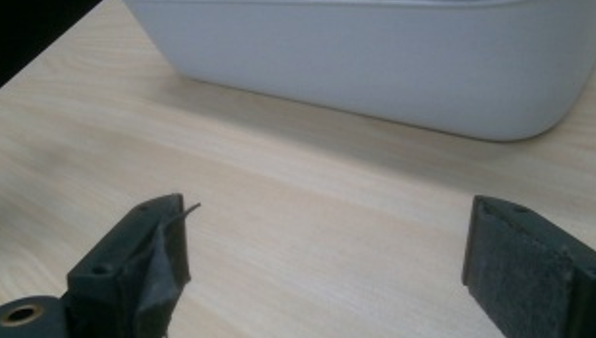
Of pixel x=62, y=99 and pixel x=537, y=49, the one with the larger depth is pixel x=62, y=99.
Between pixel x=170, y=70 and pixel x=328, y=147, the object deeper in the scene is pixel x=170, y=70.
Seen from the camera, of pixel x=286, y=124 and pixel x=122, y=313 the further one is pixel x=286, y=124.
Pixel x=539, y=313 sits 7.5 cm from the camera.
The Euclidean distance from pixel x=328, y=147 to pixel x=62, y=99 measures 29.4 cm.
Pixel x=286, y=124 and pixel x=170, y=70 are 15.2 cm apart.
